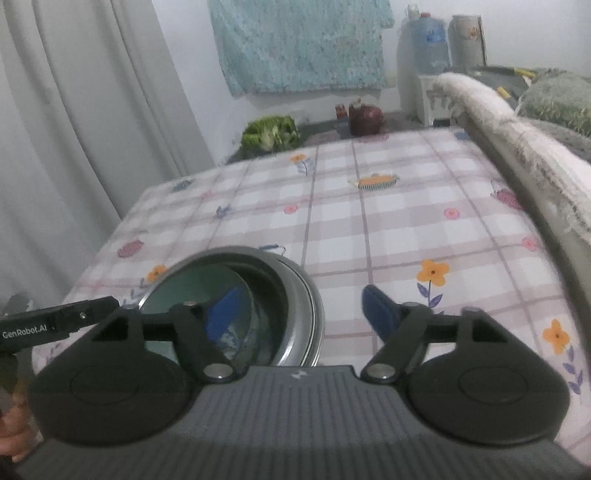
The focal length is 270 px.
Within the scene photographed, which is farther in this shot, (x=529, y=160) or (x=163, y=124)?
(x=163, y=124)

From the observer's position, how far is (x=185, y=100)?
1.541 metres

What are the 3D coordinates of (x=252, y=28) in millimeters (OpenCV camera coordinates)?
(-349, -1478, 1663)

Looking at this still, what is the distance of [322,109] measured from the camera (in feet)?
6.613

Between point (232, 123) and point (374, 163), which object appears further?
point (232, 123)

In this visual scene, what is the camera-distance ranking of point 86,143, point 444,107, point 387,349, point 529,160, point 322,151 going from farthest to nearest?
point 444,107
point 86,143
point 322,151
point 529,160
point 387,349

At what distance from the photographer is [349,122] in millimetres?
672

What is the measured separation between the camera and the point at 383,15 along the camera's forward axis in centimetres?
145.7

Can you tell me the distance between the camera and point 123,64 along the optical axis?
1250 millimetres

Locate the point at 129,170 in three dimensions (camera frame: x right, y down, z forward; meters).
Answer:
(-0.998, -0.321, 1.376)

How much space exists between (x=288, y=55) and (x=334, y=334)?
2061 mm

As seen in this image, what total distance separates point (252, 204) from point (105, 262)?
31.9cm

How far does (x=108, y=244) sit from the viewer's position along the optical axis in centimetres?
49.9

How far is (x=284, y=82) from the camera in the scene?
1.896 metres

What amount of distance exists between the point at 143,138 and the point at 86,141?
46.3 cm

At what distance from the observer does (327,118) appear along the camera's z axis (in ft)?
6.733

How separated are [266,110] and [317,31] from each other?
76.8 cm

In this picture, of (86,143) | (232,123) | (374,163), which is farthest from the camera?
(232,123)

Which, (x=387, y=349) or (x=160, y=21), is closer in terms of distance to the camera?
(x=387, y=349)

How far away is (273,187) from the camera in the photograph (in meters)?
0.474

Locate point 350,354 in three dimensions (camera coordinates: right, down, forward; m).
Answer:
(0.042, 0.107, 0.209)

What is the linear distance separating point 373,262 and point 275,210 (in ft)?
0.612

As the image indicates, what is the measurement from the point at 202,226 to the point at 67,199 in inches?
44.03
